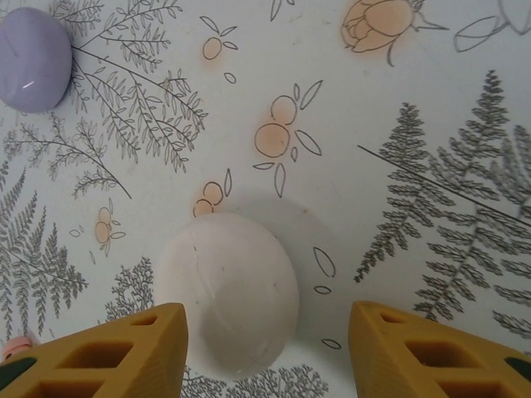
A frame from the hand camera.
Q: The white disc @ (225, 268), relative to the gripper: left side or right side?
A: The answer is left.
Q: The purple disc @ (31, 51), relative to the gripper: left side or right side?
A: The answer is left.
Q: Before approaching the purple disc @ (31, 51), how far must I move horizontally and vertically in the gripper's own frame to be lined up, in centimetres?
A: It's 10.6 centimetres left and 6.0 centimetres up.
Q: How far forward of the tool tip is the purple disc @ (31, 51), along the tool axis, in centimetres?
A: I'd say 9.8 centimetres.
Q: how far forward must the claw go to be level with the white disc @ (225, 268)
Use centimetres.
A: 0.9 centimetres forward.
